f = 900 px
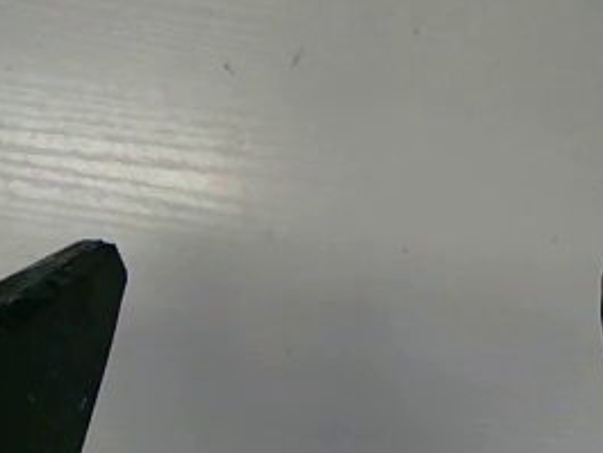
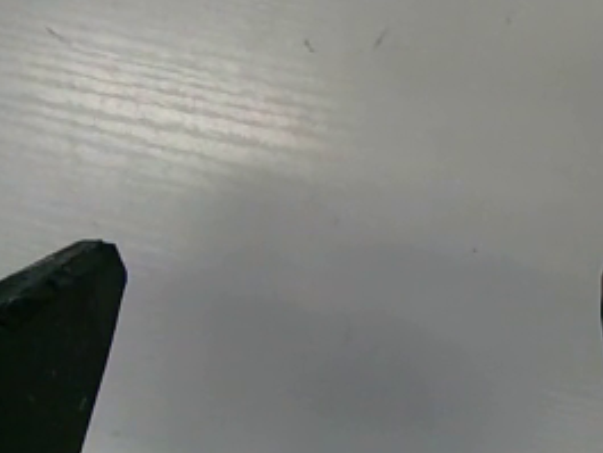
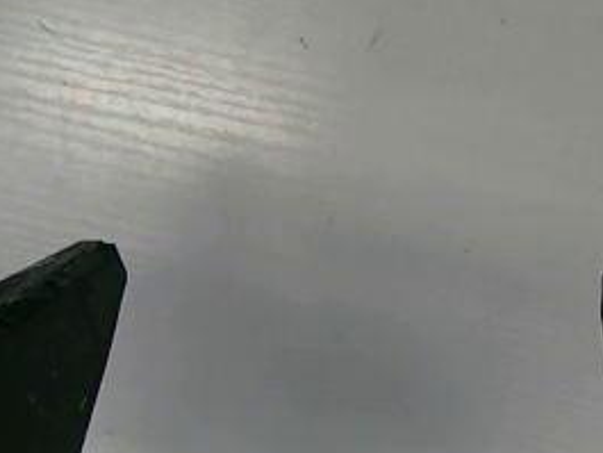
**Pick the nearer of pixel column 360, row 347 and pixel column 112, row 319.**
pixel column 112, row 319

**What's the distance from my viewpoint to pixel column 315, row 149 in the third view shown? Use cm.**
33.3 cm

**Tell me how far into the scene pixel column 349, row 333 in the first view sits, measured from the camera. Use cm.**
35.6 cm

